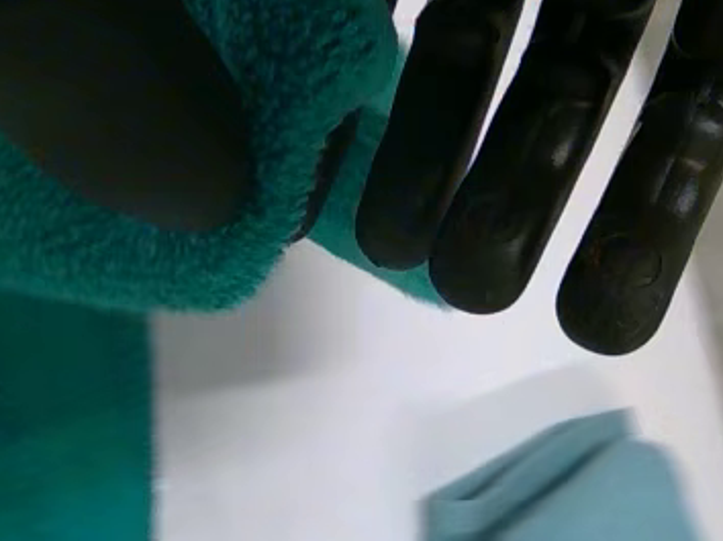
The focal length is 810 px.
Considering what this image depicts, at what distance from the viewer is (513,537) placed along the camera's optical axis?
0.38 metres

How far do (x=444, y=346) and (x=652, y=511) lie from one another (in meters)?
0.16

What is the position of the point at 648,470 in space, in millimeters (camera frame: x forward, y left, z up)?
(478, -174, -121)

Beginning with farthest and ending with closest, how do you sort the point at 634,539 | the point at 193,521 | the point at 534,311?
the point at 534,311 > the point at 634,539 > the point at 193,521

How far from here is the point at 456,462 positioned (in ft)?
1.41

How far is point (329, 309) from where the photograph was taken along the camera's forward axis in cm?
39.4

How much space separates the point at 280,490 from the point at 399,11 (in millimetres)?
297

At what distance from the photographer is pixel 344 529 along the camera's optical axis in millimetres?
365

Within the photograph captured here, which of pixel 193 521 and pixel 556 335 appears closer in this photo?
pixel 193 521

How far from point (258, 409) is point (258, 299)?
0.165ft

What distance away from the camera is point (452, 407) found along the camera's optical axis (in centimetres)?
43.8

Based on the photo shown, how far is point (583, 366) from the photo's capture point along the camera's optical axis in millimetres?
547

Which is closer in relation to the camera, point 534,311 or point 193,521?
point 193,521

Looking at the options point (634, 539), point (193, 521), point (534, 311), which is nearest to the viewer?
point (193, 521)

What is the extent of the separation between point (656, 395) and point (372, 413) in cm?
31.6

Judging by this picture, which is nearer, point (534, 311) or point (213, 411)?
point (213, 411)

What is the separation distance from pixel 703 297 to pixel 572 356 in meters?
0.25

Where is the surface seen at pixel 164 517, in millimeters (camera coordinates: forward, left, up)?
(306, 76, -96)

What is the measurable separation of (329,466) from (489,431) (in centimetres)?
12.4

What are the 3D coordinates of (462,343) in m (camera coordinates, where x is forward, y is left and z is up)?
(0.460, -0.058, -0.042)

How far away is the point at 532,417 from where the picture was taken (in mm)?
490

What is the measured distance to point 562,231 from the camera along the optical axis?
0.57m

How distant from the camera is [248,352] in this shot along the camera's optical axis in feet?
1.16
